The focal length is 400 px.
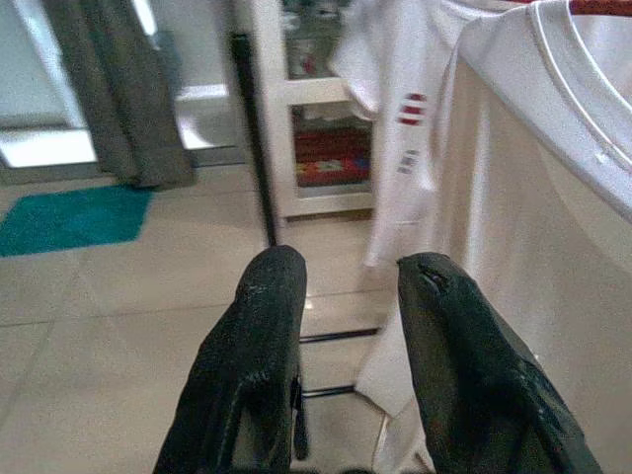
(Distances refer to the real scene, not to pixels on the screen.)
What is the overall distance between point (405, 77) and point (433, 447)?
567 millimetres

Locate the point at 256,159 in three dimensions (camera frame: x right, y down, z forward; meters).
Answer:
(-0.088, -0.105, 0.548)

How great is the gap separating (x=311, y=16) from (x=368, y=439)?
0.994 metres

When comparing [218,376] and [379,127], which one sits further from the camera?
[379,127]

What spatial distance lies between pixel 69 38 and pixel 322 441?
47.10 inches

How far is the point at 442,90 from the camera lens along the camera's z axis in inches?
16.36

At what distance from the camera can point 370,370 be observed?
913 millimetres

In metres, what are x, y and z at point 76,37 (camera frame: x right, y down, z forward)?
(-0.652, -0.532, 1.063)

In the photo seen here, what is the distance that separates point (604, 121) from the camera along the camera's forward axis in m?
0.227

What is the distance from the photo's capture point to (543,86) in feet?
0.825

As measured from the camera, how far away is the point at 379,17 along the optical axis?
1.803ft

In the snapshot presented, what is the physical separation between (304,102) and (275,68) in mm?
112

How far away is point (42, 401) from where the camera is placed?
913 mm

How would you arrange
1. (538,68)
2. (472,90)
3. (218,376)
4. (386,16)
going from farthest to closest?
(386,16) → (472,90) → (538,68) → (218,376)

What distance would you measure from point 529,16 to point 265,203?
40.7 centimetres

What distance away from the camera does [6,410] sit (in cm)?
90.4

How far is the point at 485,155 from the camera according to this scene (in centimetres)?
33.0

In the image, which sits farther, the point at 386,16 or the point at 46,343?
the point at 46,343

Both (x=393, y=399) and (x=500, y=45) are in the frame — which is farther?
(x=393, y=399)

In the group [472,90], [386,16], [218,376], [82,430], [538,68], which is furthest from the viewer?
[82,430]

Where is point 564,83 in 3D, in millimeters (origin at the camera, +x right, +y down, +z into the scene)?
(146, -92, 240)

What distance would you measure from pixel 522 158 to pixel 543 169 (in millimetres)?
19

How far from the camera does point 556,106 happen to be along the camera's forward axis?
24.4cm
